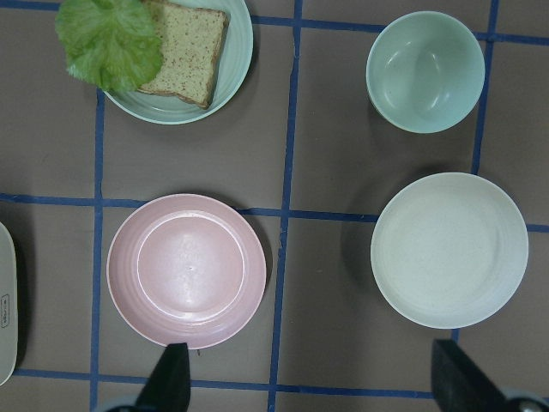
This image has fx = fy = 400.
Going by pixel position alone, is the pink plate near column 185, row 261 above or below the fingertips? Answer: above
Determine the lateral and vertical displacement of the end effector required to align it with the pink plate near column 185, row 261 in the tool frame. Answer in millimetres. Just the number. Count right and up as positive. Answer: -136, -55
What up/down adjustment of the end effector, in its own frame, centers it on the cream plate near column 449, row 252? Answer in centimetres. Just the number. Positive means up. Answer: -4.3
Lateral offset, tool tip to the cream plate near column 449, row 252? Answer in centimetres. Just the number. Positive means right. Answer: +21.1
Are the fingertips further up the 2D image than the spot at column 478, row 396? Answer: yes
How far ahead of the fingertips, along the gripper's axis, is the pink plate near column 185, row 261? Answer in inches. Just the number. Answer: 14.2
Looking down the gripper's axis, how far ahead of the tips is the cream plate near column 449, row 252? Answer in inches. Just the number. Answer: 14.2
